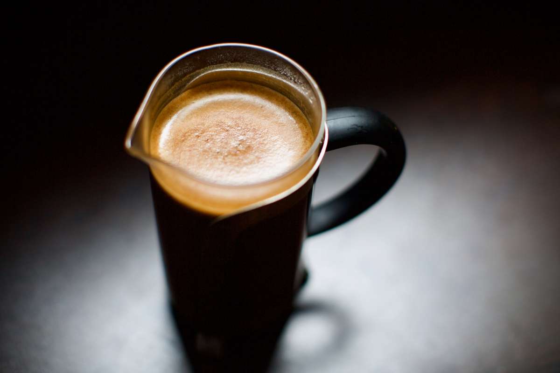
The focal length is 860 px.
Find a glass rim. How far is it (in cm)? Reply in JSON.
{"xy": [201, 180], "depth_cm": 33.1}
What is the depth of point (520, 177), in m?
0.508
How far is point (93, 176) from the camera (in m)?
0.478
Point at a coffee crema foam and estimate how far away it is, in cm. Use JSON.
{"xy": [230, 145], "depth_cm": 36.8}
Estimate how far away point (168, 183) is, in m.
0.349
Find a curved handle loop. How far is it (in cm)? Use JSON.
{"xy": [377, 173], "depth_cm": 40.8}
